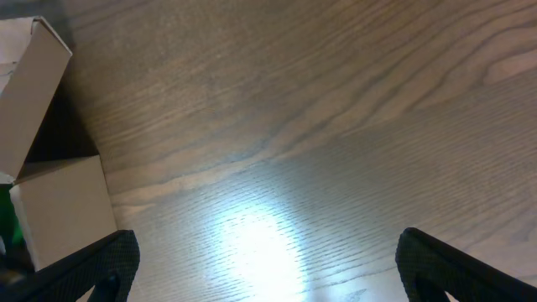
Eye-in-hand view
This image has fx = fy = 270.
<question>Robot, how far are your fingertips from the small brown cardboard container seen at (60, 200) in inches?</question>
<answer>Approximately 8.8 inches</answer>
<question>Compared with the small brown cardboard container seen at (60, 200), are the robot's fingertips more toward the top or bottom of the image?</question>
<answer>Bottom</answer>
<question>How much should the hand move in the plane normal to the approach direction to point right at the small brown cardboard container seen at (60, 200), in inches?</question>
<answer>7.0 inches to the left / 2.6 inches down</answer>
